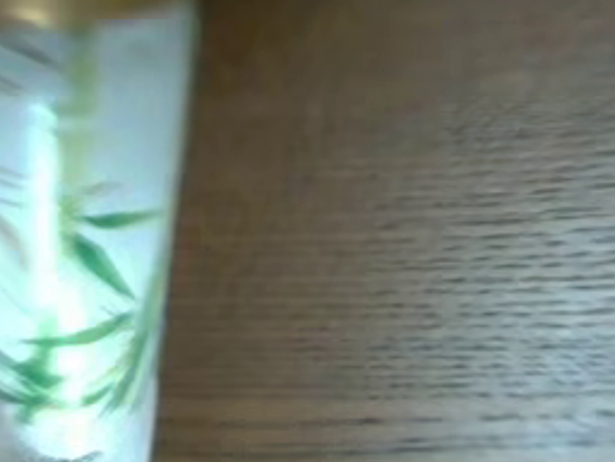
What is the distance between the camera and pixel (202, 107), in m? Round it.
Estimated at 0.14 m.

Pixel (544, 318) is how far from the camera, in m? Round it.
The depth is 0.17 m.

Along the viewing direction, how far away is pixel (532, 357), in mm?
The camera is 172 mm from pixel (532, 357).

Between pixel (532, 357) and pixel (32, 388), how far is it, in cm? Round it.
Approximately 10 cm.

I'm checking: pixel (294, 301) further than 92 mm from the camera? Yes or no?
yes

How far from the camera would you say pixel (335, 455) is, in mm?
182 mm.

